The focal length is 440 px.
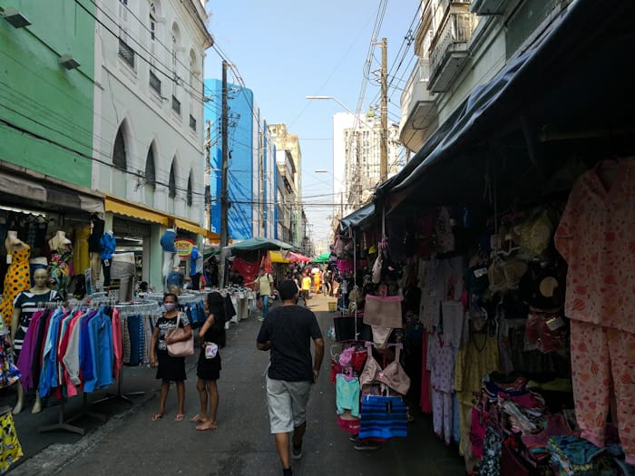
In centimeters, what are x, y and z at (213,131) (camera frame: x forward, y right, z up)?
(3133, -734, 757)

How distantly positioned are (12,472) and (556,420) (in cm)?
492

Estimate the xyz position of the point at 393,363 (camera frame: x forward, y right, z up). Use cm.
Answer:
(452, 77, -128)

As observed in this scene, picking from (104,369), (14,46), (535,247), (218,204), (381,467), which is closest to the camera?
(535,247)

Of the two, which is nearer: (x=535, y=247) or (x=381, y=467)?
(x=535, y=247)

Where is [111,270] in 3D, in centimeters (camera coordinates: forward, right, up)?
(909, -423, -67)

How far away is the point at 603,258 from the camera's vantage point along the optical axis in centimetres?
230

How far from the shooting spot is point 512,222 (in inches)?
135

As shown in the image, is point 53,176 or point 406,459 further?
point 53,176

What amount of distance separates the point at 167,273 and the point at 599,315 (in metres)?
10.6

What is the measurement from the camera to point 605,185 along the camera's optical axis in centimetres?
237

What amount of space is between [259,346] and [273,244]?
1345cm

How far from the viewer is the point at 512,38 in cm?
893

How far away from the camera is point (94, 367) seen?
5.23 m

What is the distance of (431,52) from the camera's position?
43.7 ft

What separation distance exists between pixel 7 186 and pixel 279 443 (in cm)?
601

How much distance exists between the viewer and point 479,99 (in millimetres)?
2418

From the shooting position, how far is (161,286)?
15.6 meters

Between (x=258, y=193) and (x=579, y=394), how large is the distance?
35.8m

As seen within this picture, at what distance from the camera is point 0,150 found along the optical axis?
7.93 metres

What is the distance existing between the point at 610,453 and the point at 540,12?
7.89 metres

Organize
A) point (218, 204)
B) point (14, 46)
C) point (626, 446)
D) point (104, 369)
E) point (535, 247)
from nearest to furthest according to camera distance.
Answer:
point (626, 446)
point (535, 247)
point (104, 369)
point (14, 46)
point (218, 204)

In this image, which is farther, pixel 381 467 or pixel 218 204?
pixel 218 204
